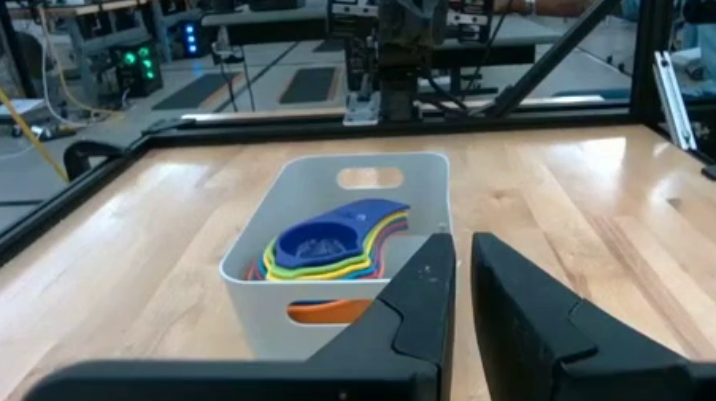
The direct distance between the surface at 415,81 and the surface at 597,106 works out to 28.6 cm.
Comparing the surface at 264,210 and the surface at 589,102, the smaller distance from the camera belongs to the surface at 264,210.
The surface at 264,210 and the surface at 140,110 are 453.7 cm apart.
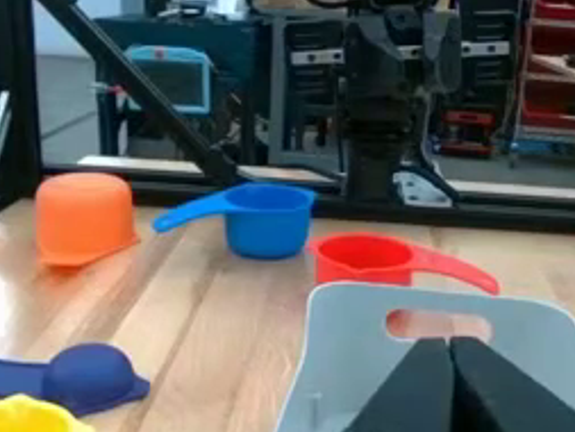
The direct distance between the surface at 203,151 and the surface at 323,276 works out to 26.2 cm.
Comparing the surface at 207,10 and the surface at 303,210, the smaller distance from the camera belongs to the surface at 303,210.
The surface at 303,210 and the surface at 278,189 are 3.9 cm apart.
